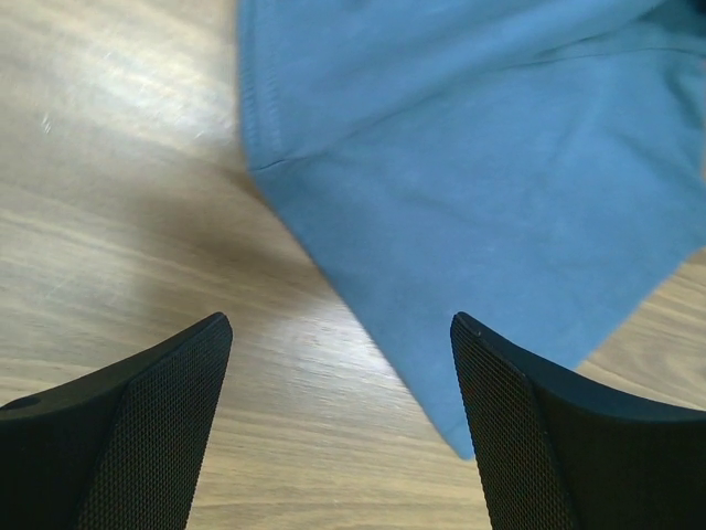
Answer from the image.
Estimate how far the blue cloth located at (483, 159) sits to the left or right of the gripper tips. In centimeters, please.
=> 6.3 centimeters right.
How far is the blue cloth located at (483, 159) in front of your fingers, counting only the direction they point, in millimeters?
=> 78 millimeters or so.
